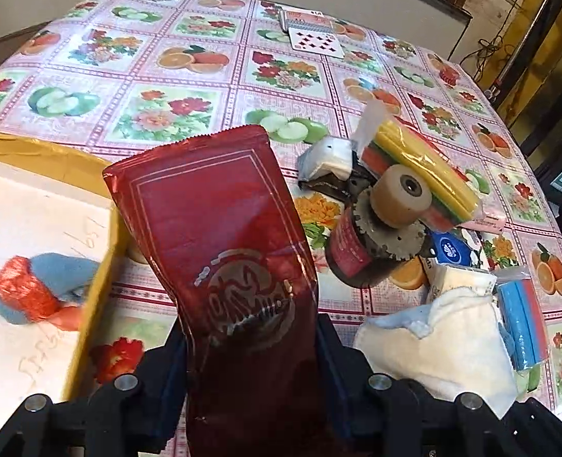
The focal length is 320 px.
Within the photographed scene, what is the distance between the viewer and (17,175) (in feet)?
0.603

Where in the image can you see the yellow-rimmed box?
(99, 258)

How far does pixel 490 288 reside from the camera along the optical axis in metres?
0.223

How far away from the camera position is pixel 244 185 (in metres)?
0.126

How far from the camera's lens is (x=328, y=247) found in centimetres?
23.8

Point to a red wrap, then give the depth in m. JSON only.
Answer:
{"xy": [32, 286], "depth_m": 0.135}

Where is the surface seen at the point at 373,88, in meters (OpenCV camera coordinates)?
(0.137, -0.201, 0.416)

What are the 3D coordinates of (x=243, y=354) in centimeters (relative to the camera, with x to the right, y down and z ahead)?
(-1.2, 4.2, 9.9)

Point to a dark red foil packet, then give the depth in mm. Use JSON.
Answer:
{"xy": [232, 273], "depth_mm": 107}

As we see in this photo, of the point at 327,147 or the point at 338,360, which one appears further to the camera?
the point at 327,147

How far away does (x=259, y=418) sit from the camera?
0.096m

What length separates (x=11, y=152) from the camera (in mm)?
172

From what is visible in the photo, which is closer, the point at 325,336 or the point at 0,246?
the point at 325,336

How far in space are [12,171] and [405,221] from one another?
0.940 ft

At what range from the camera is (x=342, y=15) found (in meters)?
1.095

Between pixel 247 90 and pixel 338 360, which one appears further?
pixel 247 90

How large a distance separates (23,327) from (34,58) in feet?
1.136

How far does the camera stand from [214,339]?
0.320 ft

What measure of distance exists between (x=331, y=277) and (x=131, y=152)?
0.197 m

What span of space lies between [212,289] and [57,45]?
1.405ft
